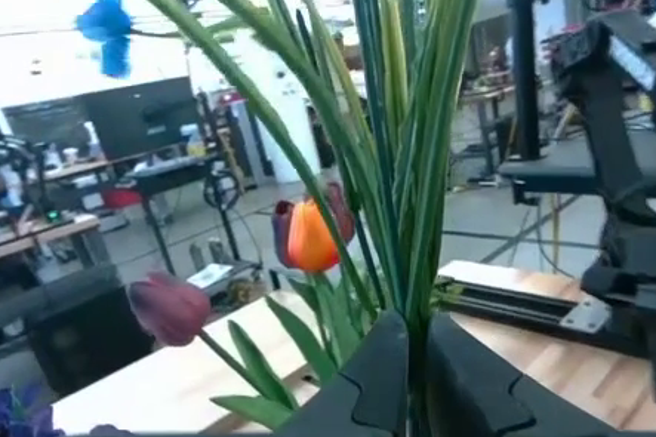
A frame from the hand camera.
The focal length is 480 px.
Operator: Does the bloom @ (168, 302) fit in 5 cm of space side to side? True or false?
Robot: true
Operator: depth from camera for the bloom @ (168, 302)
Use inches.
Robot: approximately 10.4 in
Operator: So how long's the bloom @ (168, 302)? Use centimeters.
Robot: approximately 4.5 cm
